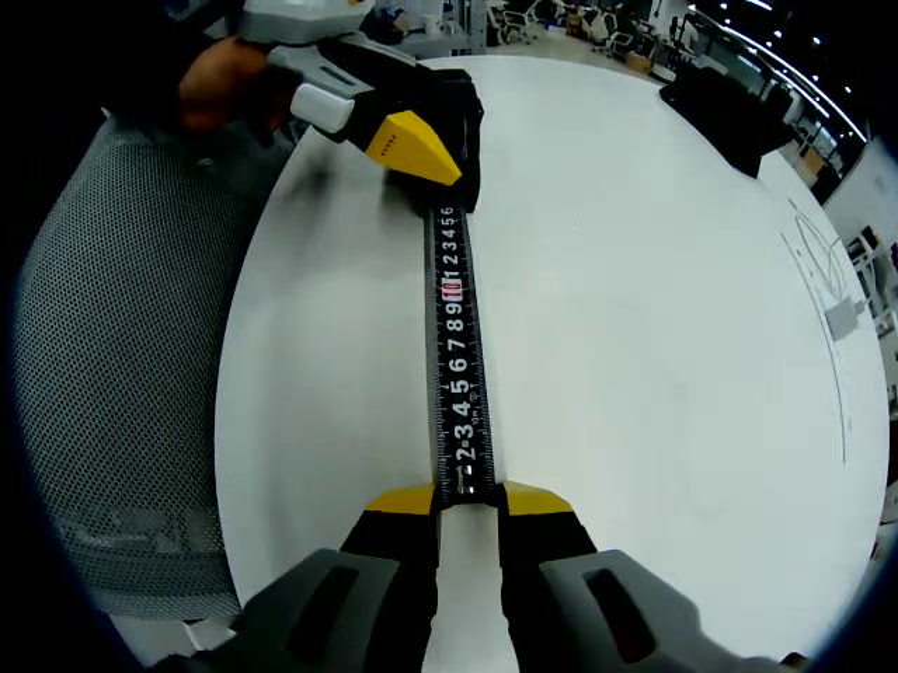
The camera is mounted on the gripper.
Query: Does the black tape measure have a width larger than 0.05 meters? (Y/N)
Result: N
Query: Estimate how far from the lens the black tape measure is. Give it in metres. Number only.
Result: 0.124
